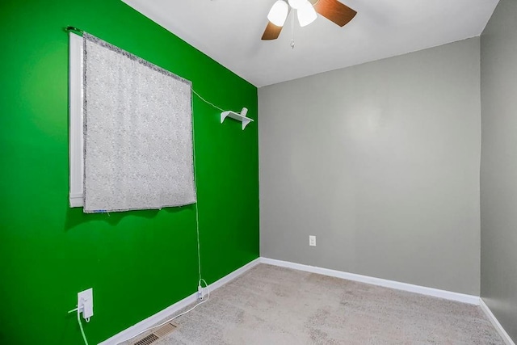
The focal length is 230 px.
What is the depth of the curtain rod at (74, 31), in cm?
133.1
